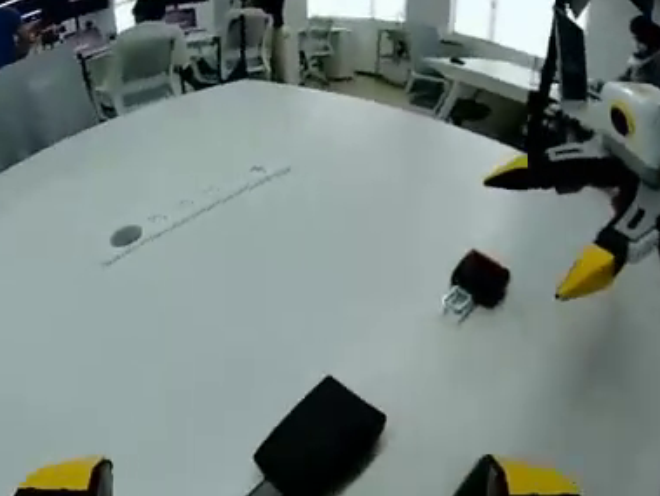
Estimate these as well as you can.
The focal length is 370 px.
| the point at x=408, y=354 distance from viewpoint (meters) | 0.28 |
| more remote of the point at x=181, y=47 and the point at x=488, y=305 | point at x=181, y=47 |
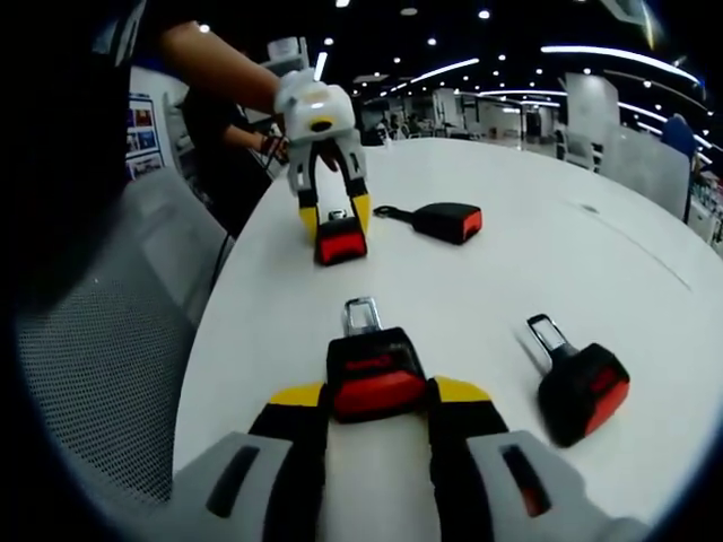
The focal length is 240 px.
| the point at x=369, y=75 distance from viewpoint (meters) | 4.56 |
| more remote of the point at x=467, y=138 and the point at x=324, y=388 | point at x=467, y=138 |
